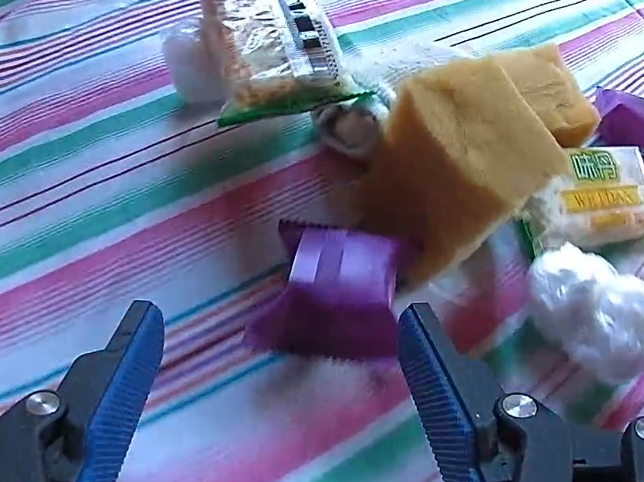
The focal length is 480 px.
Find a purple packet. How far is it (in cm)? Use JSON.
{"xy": [331, 311], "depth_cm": 14.5}
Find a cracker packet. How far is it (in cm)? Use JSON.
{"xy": [271, 38], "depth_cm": 17.6}
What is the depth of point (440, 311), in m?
0.184
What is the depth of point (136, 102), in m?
0.225
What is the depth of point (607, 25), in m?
0.320
